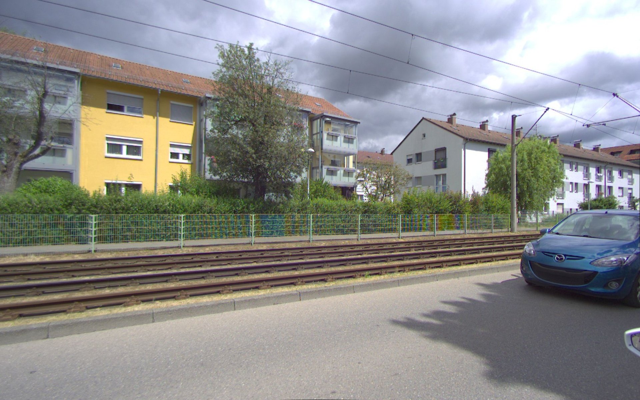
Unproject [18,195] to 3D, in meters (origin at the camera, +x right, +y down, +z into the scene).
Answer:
(-10.27, -0.24, 11.07)

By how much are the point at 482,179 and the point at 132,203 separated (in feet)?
96.8

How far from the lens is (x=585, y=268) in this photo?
18.0 ft

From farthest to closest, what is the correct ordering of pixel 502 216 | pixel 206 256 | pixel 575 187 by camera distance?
pixel 575 187 → pixel 502 216 → pixel 206 256

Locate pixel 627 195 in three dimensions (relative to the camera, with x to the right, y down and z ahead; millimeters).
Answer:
(49305, -1065, 53074)

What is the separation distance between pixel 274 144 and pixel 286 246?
17.0 feet

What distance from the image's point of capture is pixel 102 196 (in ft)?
39.8

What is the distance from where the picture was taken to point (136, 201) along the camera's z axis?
41.4ft

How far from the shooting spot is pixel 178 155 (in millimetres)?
22020

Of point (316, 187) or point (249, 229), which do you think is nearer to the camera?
point (249, 229)

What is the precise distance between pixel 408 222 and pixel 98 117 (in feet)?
63.6

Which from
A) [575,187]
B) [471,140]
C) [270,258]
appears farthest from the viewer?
[575,187]

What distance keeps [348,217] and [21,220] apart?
1319 centimetres

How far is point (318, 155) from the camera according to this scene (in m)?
24.8

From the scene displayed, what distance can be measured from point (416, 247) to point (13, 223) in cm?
1409

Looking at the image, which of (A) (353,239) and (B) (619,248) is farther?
(A) (353,239)

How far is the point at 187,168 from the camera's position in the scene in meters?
22.2

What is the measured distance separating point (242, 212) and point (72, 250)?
251 inches

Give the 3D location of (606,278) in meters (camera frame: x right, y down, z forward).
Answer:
(4.57, 1.17, 5.29)

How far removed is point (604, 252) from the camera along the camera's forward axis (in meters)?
5.39

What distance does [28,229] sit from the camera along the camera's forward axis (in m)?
11.1

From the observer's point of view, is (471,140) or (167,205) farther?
(471,140)

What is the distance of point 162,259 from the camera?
8370 mm
